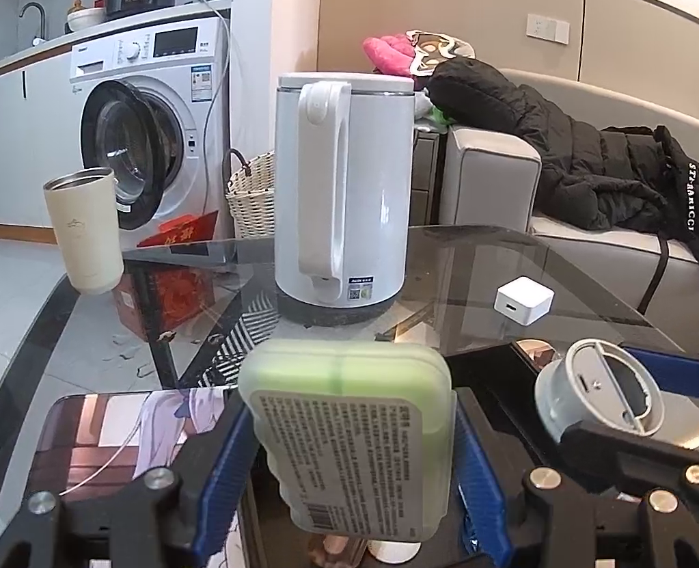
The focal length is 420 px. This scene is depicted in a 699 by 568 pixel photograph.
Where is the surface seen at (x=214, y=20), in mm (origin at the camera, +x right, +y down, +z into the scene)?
(-381, -743, 971)

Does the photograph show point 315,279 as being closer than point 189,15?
Yes

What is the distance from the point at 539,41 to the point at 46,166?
6.622ft

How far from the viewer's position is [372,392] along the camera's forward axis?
0.298ft

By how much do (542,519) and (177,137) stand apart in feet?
4.24

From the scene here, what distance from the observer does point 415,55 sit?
1203 millimetres

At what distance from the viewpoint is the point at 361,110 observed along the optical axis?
334 millimetres

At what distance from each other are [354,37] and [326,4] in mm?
179

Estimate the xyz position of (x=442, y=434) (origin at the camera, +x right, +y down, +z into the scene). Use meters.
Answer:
(0.022, 0.036, 0.096)

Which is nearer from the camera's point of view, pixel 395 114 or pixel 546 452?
pixel 546 452

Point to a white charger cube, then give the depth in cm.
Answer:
(523, 302), 39.6 cm

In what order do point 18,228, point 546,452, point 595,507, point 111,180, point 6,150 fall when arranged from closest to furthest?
1. point 595,507
2. point 546,452
3. point 111,180
4. point 6,150
5. point 18,228

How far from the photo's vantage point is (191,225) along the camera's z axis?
955 mm

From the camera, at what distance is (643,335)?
391 millimetres

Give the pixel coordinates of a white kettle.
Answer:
(344, 196)

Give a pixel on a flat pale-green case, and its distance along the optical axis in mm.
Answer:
(350, 435), 98 mm

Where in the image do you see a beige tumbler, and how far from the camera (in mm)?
(84, 230), 371 mm

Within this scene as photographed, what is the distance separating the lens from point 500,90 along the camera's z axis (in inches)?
38.93

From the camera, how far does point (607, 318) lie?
418mm

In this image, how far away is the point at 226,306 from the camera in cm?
41.0

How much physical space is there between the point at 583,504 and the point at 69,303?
0.49m
